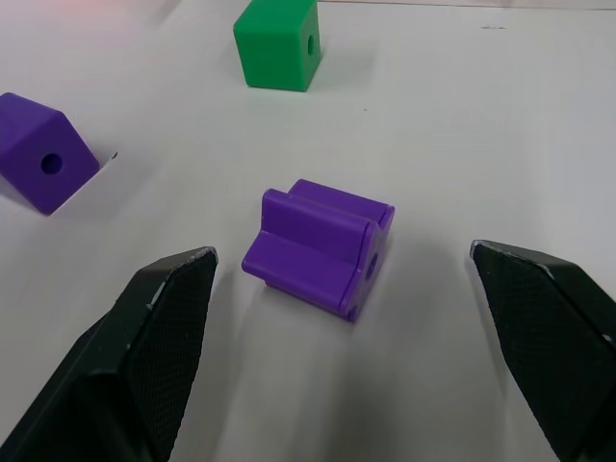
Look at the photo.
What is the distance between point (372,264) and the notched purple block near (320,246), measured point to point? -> About 1.6 centimetres.
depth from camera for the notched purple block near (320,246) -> 9.6 centimetres, roughly.
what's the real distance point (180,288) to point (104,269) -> That's roughly 6.1 centimetres.
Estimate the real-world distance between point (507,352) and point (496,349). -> Straight line: 0.6 centimetres.
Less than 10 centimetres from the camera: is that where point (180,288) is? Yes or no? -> yes
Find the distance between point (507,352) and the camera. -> Around 8.7 centimetres.
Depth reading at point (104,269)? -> 12.3 centimetres or so.
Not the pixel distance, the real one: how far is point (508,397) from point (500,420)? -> My estimate is 0.6 centimetres.
